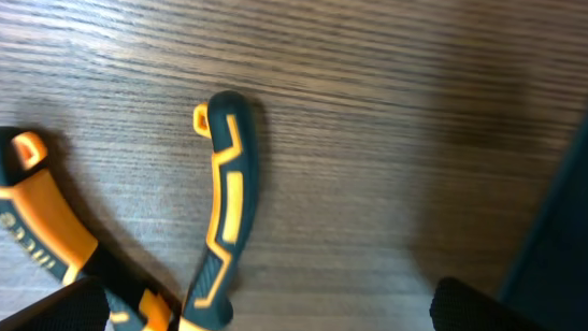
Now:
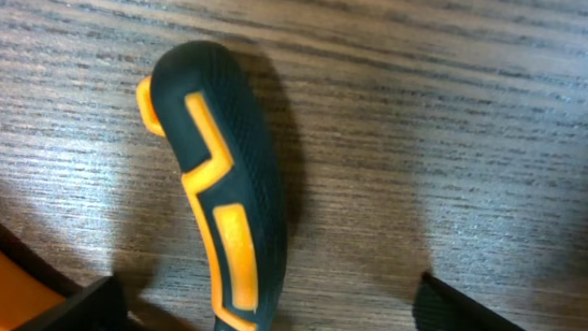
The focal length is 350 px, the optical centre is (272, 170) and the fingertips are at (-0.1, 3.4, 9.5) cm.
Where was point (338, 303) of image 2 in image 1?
[273, 252]
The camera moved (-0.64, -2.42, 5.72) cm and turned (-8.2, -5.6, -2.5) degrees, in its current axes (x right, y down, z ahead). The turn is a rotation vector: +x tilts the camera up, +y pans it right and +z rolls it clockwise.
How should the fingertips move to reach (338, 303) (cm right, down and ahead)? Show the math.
In image 1: (273, 252)
Lens distortion: small
Corrected for the turn = (273, 252) rotated by (8.2, 5.6, 2.5) degrees = (305, 201)
Disparity in y = 201 − 303 = -102 px
Pixels from centre = 201 − 170 = 31 px
Depth = (focal length × move down − pixels from centre × move ahead) ÷ disparity = (350 × (-2.42) − 31 × 5.72) ÷ (-102) = (-847 − 177.32) ÷ (-102) = -1024.32 ÷ (-102) = 10.0 cm
Right of the camera = (x − centre x) × depth ÷ focal length = (338 − 272) × 10.0 ÷ 350 = 1.9 cm
Down from the camera = (y − centre y) × depth ÷ focal length = (303 − 170) × 10.0 ÷ 350 = 3.8 cm
From the fingertips = (right, down, depth) − fingertips = (1.9, 3.8, 10.0) − (-0.1, 3.4, 9.5) = (2.0, 0.4, 0.5) cm
Between the fingers? yes
